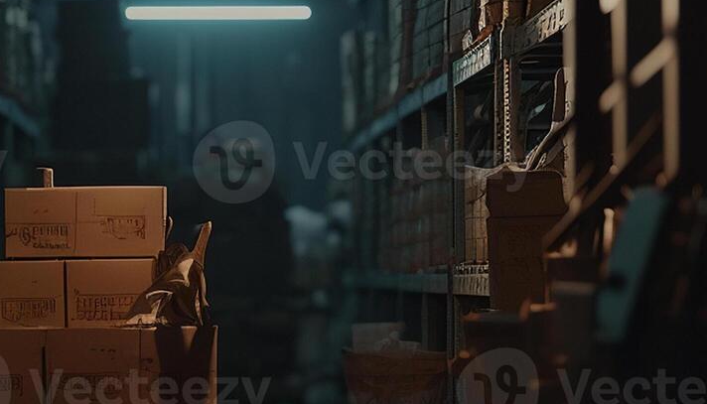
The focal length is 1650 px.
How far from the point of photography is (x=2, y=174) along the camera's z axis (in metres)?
13.9

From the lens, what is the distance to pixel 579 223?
4.84m

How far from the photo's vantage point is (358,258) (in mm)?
15851

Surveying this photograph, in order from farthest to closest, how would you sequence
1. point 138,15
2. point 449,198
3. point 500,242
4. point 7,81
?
point 138,15
point 7,81
point 449,198
point 500,242

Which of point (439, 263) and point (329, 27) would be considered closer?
point (439, 263)

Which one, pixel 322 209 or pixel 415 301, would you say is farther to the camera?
pixel 322 209

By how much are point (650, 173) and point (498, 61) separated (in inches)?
166

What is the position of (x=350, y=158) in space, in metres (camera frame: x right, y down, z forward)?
(-0.04, -0.43, 16.20)

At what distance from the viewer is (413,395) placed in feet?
33.3

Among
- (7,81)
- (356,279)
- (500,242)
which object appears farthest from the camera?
(356,279)

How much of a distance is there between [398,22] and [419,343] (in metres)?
2.39

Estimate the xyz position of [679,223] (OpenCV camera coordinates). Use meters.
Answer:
(0.77, 0.05, 4.06)

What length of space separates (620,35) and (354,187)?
1160 cm

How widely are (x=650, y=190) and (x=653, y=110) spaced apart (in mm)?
561

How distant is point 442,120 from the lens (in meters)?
12.1

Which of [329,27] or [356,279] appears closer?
[356,279]

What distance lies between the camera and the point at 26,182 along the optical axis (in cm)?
1464

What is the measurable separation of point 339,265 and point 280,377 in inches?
80.1

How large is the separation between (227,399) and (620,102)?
11.7 meters

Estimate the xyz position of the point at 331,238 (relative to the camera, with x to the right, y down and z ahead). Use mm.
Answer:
(-234, 381, 17186)

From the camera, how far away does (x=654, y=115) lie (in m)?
4.38

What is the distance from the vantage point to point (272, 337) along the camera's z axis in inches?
624

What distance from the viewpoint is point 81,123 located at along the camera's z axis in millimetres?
15683
